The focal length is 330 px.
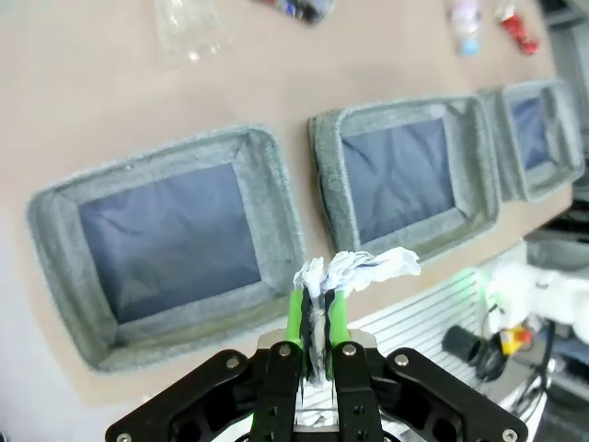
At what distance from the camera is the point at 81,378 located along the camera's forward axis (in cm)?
37.7

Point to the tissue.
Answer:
[358,269]

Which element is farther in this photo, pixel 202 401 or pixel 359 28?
pixel 359 28

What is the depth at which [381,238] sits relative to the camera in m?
0.494

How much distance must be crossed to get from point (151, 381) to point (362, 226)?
382 mm

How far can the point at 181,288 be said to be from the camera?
406mm

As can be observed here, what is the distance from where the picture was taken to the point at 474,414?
7.3 centimetres

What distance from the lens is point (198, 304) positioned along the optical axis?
0.415 metres

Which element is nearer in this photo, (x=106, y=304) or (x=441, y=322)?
(x=106, y=304)

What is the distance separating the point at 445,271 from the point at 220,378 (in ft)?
1.770

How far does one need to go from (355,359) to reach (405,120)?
1.495 ft

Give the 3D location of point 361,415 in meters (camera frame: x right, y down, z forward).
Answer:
(0.017, 0.051, 0.079)

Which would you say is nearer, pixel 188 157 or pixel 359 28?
pixel 188 157

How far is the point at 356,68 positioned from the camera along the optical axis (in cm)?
45.2

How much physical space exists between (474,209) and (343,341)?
20.05 inches

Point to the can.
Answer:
(300, 8)

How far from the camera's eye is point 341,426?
0.249 feet

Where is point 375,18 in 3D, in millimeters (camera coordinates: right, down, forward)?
(126, -331, 452)

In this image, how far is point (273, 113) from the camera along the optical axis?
1.383 feet
